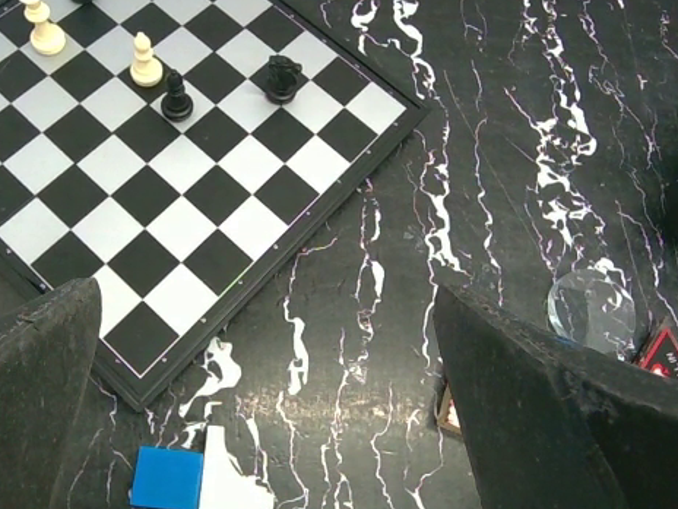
How much lateral travel brings the tool tip in line with the chessboard at (66, 170)?
Answer: 0.147 m to the left
Distance of the small blue-white block at (165, 483) from the gripper fingertips?
Answer: about 0.228 m
After going 0.4 m forward, am I still short of the chessboard at (66, 170)? (yes/no)
Answer: no
